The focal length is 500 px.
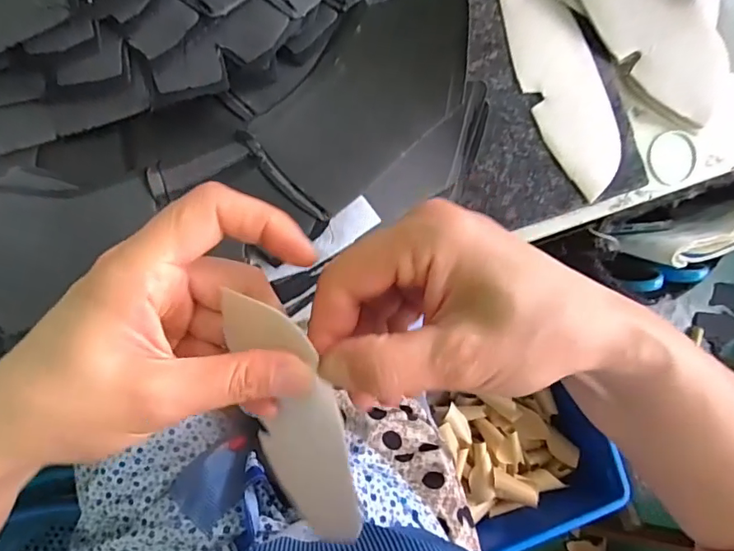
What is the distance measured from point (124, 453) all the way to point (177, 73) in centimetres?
35.0

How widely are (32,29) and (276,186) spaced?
14.6 cm

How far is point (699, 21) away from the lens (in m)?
0.404

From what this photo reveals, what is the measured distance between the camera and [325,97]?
29.5 cm

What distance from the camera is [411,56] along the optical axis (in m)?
0.283

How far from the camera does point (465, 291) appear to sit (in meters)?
0.187

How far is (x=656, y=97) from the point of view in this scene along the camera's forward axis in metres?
0.410

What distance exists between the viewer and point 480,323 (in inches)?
7.27

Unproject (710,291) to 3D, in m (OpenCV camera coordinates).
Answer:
(0.852, 0.045, 1.289)

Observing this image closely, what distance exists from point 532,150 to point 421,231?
23.6 cm

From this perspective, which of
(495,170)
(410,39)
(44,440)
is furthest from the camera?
(495,170)

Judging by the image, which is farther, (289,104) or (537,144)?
(537,144)

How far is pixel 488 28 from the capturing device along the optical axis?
387 millimetres

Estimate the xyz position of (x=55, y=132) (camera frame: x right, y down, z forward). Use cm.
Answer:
(-18.5, -8.4, 29.8)

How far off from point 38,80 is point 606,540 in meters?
1.366

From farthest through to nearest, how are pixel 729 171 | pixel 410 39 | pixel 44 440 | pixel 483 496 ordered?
pixel 483 496 → pixel 729 171 → pixel 410 39 → pixel 44 440

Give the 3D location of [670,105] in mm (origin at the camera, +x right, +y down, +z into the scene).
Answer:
(233, -129, 411)

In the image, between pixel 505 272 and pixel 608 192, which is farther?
pixel 608 192

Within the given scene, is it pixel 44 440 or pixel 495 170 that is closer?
pixel 44 440

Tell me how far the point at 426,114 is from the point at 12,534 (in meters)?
1.073

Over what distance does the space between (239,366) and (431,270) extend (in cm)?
8.2

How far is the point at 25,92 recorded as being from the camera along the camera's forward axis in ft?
0.945

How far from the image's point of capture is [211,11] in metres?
0.297
